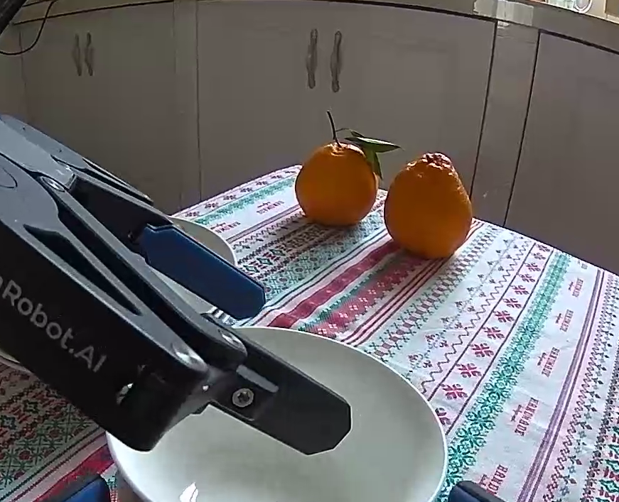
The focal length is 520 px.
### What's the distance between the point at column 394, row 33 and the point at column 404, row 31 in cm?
2.4 centimeters

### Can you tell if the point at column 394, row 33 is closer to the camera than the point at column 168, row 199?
yes

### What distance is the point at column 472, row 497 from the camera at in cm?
11.1 centimeters

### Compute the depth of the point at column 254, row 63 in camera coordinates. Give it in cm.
125.8 centimeters

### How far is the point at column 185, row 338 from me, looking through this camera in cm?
10.0 centimeters

